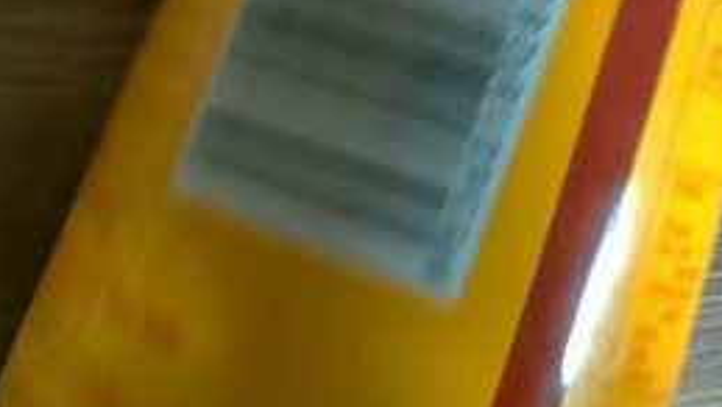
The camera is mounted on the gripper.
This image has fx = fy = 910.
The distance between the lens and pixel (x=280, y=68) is 2.7 inches.
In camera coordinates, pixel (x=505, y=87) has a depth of 2.7 inches.
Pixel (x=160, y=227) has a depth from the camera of 2.7 inches.
